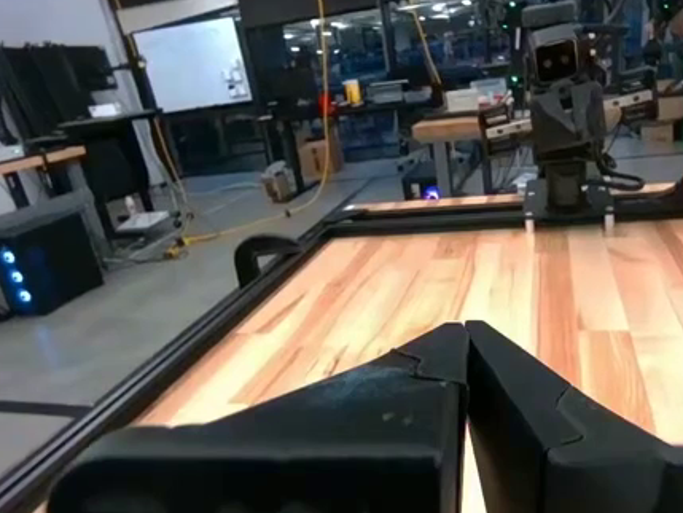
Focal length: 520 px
shallower of the surface at [10, 198] and the surface at [230, 97]:
the surface at [10, 198]
farther one between the surface at [238, 263] and the surface at [252, 223]:
the surface at [252, 223]
distance the surface at [230, 97] to the surface at [238, 263]:
3.93 m
sensor-to-surface at [457, 118] distance:
2.12 m
point-to-point distance the surface at [222, 217]–the surface at [10, 198]:
1.52 m
the surface at [222, 217] distance to camera:
4.67 m
true distance the surface at [575, 343] to the surface at [252, 223]:
3.94 m
